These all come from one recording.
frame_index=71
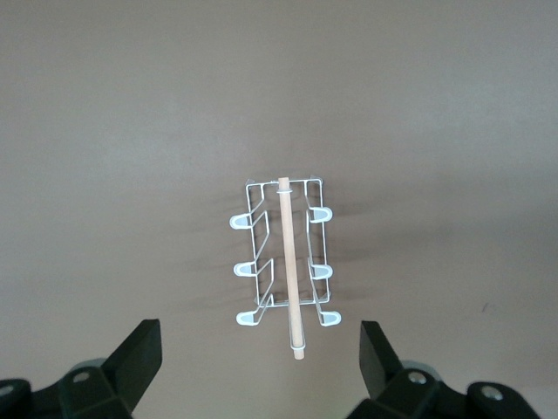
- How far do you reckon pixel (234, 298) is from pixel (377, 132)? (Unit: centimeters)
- 39.9 centimetres
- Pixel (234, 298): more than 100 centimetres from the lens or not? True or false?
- false
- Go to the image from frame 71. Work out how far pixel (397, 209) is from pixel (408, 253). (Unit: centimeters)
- 8.5 centimetres
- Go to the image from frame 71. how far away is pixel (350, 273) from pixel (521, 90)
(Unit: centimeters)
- 43.8 centimetres
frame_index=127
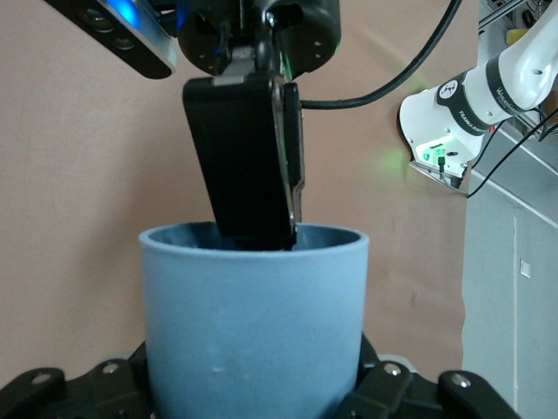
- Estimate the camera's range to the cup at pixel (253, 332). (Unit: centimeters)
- 8.6 centimetres
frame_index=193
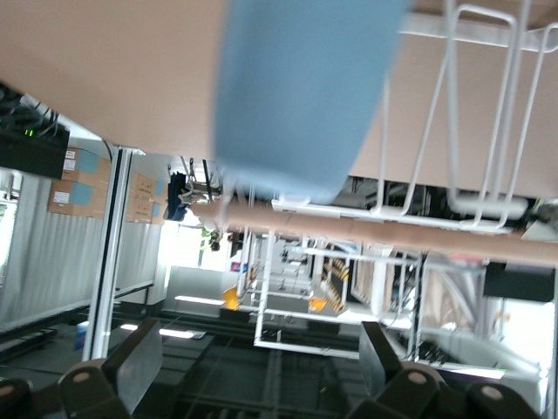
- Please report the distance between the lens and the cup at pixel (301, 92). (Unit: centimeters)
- 12.8 centimetres
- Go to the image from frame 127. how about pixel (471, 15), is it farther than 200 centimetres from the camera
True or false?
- false
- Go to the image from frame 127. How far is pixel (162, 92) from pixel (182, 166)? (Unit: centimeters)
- 11.2 centimetres
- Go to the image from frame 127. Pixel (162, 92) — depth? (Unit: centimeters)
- 48.7 centimetres
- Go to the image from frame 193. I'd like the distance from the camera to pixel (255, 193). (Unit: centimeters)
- 15.4 centimetres
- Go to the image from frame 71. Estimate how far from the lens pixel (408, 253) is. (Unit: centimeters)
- 62.3 centimetres
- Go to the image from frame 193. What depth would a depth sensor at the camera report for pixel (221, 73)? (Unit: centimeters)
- 13.3 centimetres
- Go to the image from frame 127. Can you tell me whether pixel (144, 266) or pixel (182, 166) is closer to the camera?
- pixel (144, 266)
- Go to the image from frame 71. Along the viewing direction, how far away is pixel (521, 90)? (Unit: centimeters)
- 58.1 centimetres
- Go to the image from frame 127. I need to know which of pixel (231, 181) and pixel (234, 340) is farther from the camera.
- pixel (231, 181)
